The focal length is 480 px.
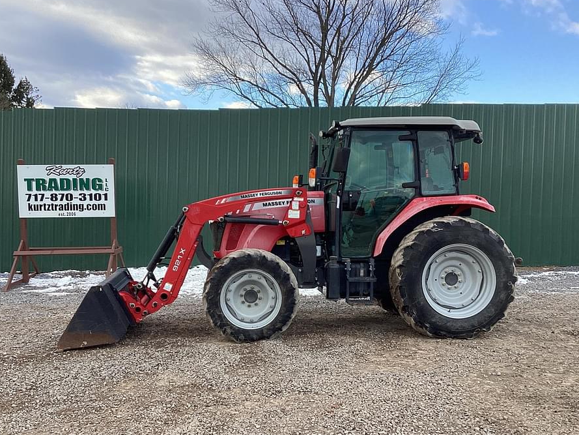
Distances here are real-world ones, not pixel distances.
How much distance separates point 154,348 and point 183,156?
18.0 ft

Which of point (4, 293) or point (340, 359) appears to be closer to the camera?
point (340, 359)

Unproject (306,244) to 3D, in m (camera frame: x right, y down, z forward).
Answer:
(0.17, 0.29, 4.97)

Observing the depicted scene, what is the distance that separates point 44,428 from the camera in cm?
288

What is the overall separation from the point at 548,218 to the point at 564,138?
160 cm

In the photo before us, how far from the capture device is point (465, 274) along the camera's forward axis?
5000mm

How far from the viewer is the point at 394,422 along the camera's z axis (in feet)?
9.70

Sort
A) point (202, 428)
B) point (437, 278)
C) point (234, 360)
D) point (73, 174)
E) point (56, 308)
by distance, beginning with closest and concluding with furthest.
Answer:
point (202, 428), point (234, 360), point (437, 278), point (56, 308), point (73, 174)

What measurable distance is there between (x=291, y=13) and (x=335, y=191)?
19471 millimetres

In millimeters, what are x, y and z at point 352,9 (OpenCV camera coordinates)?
(2858, -9421, 22069)

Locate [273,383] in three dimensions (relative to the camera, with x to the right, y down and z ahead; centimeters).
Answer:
(-13, 127, 361)

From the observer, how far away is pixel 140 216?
930 centimetres

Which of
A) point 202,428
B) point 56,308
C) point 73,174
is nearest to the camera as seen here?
point 202,428

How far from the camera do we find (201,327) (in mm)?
5281

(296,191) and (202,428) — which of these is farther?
(296,191)

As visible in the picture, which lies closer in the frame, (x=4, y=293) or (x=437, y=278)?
(x=437, y=278)

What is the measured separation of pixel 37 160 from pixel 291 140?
16.3 ft

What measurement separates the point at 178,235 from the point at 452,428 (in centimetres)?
321

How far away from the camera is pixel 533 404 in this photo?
3.25 meters

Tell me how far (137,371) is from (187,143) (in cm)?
618

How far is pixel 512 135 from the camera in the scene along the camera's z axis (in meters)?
9.54

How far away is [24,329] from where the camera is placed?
5196 mm

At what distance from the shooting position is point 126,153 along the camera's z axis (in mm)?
9301
